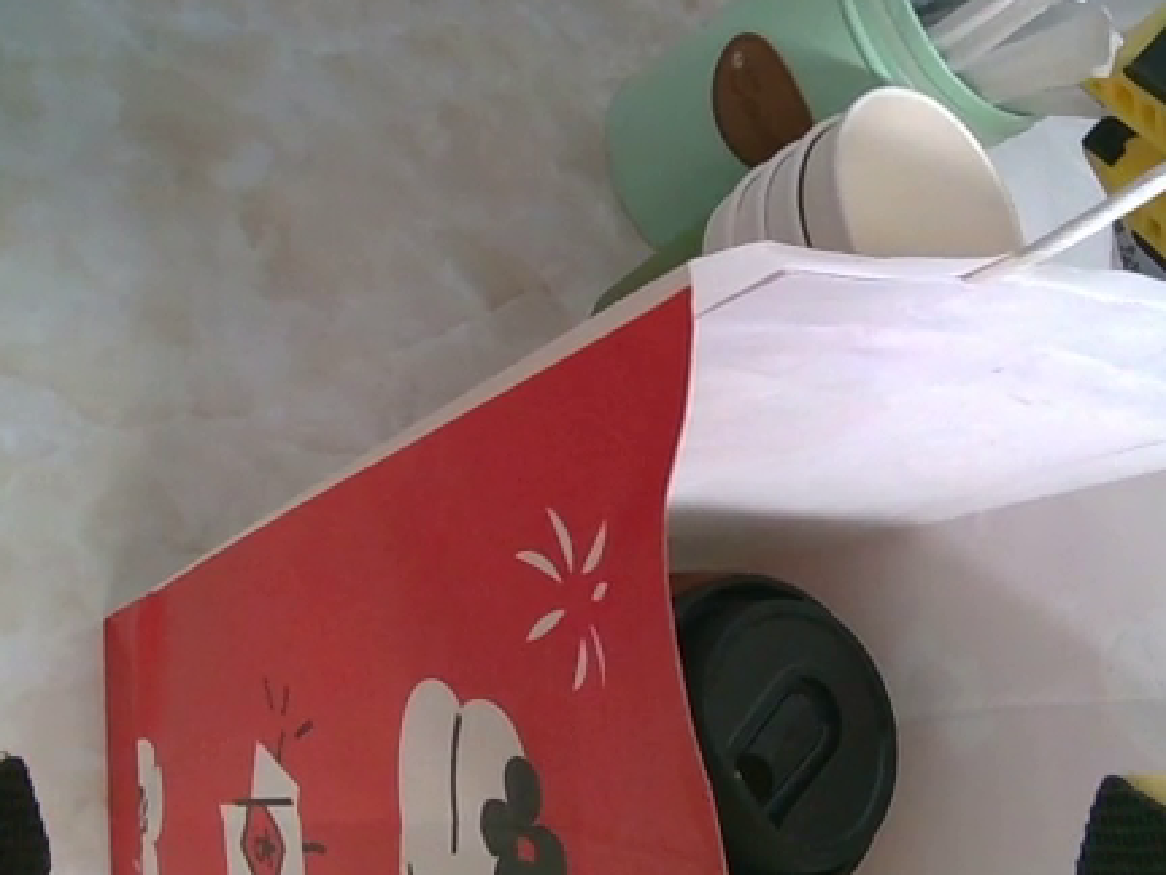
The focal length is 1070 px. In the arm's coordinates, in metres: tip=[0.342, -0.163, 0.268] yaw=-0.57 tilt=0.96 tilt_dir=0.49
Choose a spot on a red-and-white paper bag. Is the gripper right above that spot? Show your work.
Red-and-white paper bag: pixel (1005, 452)
Where the gripper would land: (35, 803)
Offset right in the image ≈ 0.158 m
Offset up in the image ≈ 0.079 m
Image right, in the arm's axes = (cos(yaw), sin(yaw)) = (cos(-0.57), sin(-0.57)) = (0.842, -0.540)
Image up, in the arm's axes = (-sin(yaw), cos(yaw)) = (0.540, 0.842)
Move = offset right · image right + offset up · image up = 0.158 · (0.842, -0.540) + 0.079 · (0.540, 0.842) = (0.176, -0.019) m
Goal = tip + move = (0.342, -0.163) + (0.176, -0.019) = (0.518, -0.182) m
Distance to move = √(0.176² + (-0.019)²) = 0.177 m
Lined up (within 0.02 m)? 0.177 ≥ 0.02, so no
